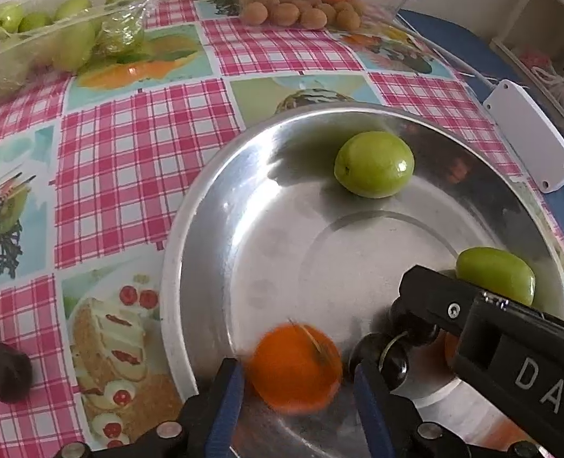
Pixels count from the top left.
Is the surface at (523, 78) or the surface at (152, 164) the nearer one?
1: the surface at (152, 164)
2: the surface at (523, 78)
1
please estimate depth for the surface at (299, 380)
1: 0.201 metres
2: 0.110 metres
2
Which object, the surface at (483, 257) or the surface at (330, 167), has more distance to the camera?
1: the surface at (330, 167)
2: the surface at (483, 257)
1
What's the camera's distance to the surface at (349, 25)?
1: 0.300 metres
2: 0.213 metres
1
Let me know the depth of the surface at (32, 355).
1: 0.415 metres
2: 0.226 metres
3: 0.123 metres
3
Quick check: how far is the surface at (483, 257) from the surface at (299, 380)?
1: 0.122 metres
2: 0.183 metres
1
